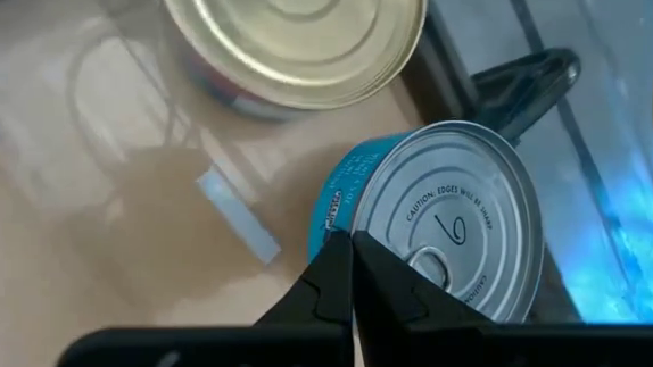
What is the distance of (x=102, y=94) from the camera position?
128 mm

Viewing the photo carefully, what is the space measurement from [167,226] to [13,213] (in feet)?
0.158

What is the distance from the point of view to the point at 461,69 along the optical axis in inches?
6.62

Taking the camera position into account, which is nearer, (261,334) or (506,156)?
(261,334)

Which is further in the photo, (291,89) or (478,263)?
(478,263)

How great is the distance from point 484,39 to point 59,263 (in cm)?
22.2

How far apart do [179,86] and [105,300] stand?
83mm

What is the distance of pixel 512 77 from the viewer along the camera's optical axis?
183 millimetres

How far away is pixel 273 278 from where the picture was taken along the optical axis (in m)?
0.156

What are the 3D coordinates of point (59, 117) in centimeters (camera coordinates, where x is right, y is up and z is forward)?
(-9.1, 2.3, 12.3)

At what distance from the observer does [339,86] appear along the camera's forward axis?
0.390 feet

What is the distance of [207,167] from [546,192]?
0.195 m

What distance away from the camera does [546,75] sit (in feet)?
0.568

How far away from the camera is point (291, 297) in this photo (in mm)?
66

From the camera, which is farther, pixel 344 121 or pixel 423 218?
pixel 344 121

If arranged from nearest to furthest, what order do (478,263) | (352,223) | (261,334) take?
(261,334) → (352,223) → (478,263)

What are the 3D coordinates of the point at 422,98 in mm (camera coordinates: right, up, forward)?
(45, 40, 176)

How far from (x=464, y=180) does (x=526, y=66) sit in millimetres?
89

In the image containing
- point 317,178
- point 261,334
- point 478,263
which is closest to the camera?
point 261,334

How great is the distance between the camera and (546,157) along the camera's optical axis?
224 millimetres

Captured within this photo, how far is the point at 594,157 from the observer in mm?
244

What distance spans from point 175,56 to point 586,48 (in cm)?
25.3

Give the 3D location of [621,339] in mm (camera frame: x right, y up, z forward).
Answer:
(28, -15, 35)
